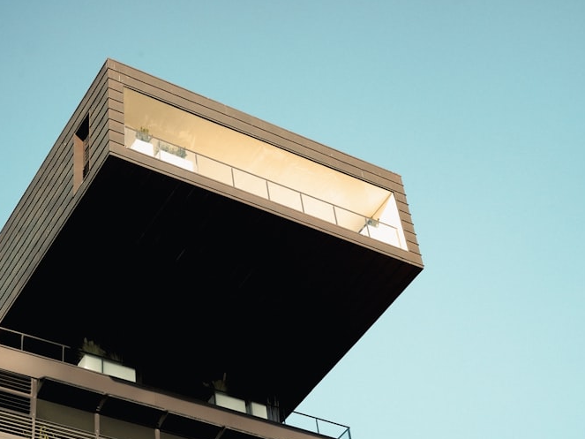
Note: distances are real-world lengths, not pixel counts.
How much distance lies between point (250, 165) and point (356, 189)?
4.68m

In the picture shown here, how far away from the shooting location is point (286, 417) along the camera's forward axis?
48796mm

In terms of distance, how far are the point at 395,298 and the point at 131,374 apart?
10.7 meters

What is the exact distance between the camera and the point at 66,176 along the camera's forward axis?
147ft

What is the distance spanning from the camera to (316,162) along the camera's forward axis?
1896 inches

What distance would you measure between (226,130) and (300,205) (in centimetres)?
386

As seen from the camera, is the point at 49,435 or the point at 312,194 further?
the point at 312,194

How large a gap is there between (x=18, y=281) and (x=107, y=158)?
6612mm

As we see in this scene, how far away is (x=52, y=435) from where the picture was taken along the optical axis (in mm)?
40098

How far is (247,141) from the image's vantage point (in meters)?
46.8

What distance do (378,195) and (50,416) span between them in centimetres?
1601

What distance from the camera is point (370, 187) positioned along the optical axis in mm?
49471

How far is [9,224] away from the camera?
4945 cm

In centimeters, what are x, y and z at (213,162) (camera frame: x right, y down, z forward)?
(-283, -204, 4581)

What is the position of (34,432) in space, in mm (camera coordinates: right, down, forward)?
(-8011, 6613, 39481)

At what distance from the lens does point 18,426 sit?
39647 millimetres

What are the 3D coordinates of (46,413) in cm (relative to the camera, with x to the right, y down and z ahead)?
(-789, 622, 4070)

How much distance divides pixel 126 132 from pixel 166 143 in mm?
1506

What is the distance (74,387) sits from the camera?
41.1 meters

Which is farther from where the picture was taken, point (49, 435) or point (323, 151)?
point (323, 151)
